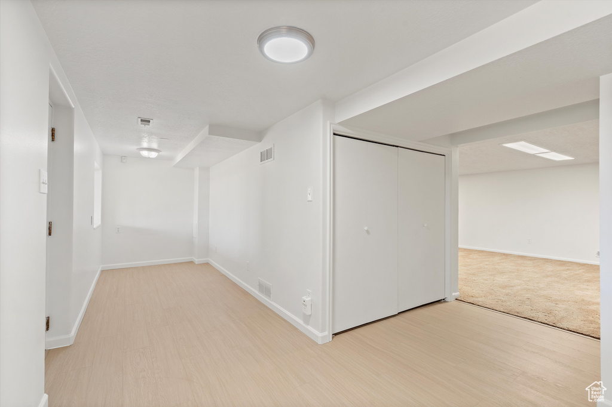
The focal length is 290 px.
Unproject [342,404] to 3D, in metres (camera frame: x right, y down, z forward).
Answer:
(0.24, 1.33, 1.89)

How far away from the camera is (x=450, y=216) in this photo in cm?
399

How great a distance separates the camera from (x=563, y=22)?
139 cm

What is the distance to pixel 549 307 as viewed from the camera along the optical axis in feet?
12.1

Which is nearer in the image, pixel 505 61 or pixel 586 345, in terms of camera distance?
pixel 505 61

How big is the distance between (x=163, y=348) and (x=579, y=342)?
3.95 meters

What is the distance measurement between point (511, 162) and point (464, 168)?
1117 mm

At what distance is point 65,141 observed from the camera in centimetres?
265

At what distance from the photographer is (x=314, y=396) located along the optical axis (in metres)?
1.96

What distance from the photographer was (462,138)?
4.01 metres

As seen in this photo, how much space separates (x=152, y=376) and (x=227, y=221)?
3300mm

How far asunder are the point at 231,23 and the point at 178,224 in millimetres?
5726

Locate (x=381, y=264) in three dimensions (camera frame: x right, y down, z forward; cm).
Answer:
(87, 70, 327)

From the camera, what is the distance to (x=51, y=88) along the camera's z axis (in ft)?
7.07

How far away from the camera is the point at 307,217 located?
300 centimetres

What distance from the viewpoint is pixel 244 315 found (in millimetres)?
3410

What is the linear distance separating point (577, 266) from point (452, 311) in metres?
5.06

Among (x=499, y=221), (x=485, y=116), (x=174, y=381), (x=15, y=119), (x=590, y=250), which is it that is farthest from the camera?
(x=499, y=221)

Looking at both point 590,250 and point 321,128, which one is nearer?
point 321,128

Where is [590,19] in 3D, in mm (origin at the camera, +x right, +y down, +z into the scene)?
(1308, -848, 1312)

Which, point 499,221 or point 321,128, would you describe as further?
point 499,221

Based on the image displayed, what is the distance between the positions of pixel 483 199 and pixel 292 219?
7561mm

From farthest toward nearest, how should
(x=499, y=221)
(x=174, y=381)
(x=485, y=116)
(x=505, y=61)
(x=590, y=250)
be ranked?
1. (x=499, y=221)
2. (x=590, y=250)
3. (x=485, y=116)
4. (x=174, y=381)
5. (x=505, y=61)
